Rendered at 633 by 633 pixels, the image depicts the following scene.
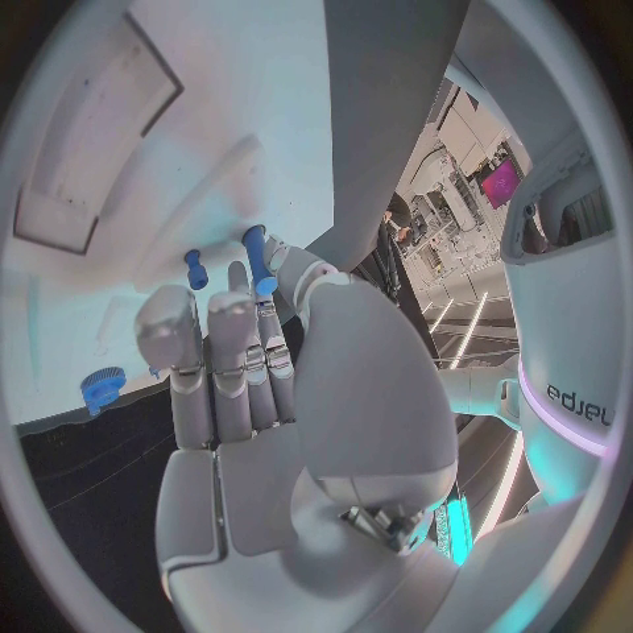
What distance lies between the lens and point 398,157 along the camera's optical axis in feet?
0.582

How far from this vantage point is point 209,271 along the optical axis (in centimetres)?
13.4

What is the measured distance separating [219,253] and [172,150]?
0.080m

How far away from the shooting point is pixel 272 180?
0.350 ft

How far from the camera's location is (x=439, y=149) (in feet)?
4.723

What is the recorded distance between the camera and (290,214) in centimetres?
15.3

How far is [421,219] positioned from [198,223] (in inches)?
152.15

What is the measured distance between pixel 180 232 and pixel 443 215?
3740 mm

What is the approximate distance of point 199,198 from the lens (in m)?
0.080

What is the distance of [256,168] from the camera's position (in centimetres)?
9.1

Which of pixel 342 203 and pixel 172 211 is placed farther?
pixel 342 203

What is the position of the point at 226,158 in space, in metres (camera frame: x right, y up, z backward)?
(-0.044, 0.066, -0.073)

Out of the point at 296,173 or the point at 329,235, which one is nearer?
the point at 296,173

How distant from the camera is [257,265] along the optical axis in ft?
0.398

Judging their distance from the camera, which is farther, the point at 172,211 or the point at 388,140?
the point at 388,140

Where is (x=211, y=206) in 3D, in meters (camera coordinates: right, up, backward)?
(-0.059, 0.053, -0.090)

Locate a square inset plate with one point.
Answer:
(99, 147)

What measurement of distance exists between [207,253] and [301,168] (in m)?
0.086
